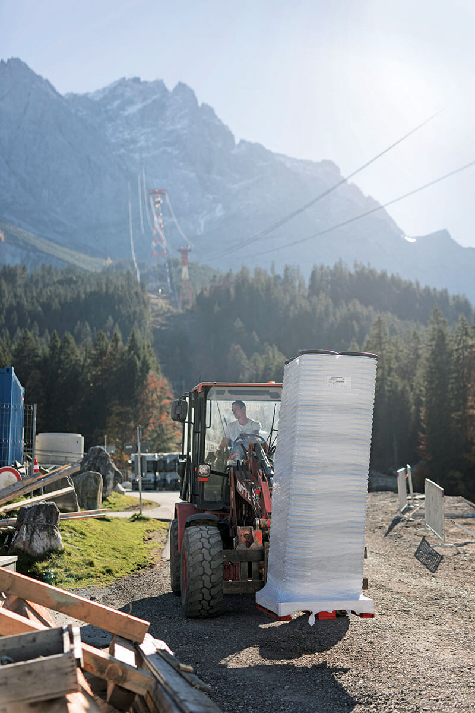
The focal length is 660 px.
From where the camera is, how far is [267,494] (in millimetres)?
7465

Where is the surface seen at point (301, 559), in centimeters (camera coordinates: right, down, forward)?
(61, 194, 630)

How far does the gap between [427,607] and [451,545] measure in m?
5.60

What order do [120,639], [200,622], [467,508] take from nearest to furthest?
[120,639] → [200,622] → [467,508]

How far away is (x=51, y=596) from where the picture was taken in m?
5.17

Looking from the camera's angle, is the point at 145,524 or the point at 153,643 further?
the point at 145,524

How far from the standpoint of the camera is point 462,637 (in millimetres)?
7039

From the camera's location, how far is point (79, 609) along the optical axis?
16.6 ft

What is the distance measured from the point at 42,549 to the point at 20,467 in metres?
8.09

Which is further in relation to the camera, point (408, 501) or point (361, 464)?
point (408, 501)

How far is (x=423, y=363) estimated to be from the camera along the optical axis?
252 ft

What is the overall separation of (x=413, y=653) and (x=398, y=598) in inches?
113

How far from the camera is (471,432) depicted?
5766 centimetres

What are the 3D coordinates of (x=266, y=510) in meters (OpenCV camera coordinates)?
(0.33, 1.73, 7.45)

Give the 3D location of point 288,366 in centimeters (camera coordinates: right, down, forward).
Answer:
(53, 11, 680)

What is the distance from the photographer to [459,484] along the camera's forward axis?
56.7 meters

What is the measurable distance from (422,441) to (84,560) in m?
58.5

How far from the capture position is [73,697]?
373 centimetres

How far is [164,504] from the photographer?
2681 centimetres

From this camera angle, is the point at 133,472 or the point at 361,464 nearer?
the point at 361,464

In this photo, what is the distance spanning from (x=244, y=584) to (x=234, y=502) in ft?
4.06

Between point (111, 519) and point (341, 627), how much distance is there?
32.1 feet

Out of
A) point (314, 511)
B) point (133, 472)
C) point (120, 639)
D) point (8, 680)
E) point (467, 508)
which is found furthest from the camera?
point (133, 472)
